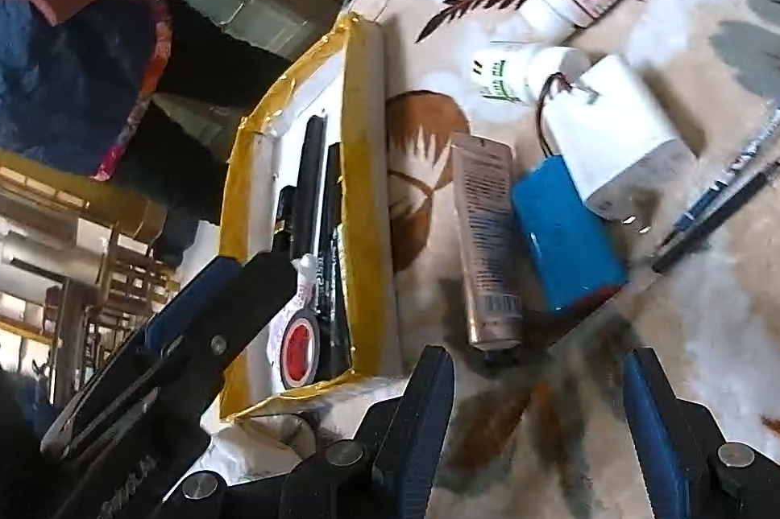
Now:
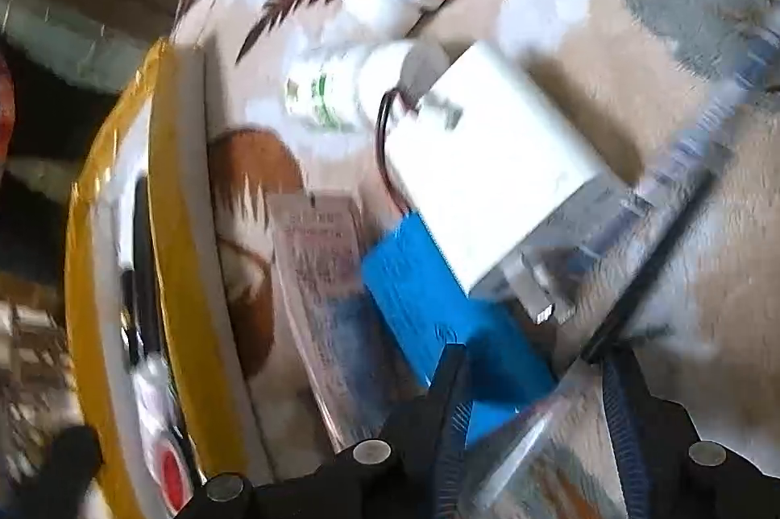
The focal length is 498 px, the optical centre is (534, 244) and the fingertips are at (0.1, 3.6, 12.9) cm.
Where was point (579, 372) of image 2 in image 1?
[645, 270]
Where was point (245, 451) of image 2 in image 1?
[385, 326]
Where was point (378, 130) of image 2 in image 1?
[538, 102]
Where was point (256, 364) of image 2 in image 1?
[406, 262]
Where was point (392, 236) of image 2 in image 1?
[536, 173]
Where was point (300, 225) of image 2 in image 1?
[472, 157]
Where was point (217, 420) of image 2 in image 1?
[368, 298]
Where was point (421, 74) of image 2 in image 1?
[573, 69]
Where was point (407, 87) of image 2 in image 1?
[564, 74]
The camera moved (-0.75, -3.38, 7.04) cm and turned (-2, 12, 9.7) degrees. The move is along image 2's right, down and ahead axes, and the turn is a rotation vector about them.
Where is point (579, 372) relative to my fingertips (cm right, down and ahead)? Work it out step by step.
Match in image 1: (645, 270)
Lens distortion: small
Corrected for the turn = (645, 270) rotated by (2, -12, -9.7) degrees = (541, 242)
Disparity in y = 242 - 372 = -130 px
Pixels from centre = 242 - 244 = -2 px
Depth = (focal length * move down - pixels from centre * move ahead) / disparity = (498 * (-3.38) - (-2) * 7.04) / (-130) = (-1683.24 - (-14.08)) / (-130) = -1669.16 / (-130) = 12.8 cm
Right of the camera = (x - centre x) * depth / focal length = (579 - 534) * 12.8 / 498 = 1.2 cm
Down from the camera = (y - centre y) * depth / focal length = (372 - 244) * 12.8 / 498 = 3.3 cm
Offset = (right, down, depth) - fingertips = (1.2, 3.3, 12.8) - (0.1, 3.6, 12.9) = (1.1, -0.3, -0.1) cm
Would the fingertips close on that exact spot? yes
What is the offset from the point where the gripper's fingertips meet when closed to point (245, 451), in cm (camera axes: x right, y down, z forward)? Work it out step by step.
Match in image 1: (385, 326)
Lens distortion: too large to triangulate
Estimated depth ~ 16.4 cm
Right of the camera ~ -11.7 cm
Down from the camera ~ 8.4 cm
Offset = (right, down, depth) - fingertips = (-11.7, 8.4, 16.4) - (0.1, 3.6, 12.9) = (-11.8, 4.8, 3.5) cm
Would the fingertips close on that exact spot? no
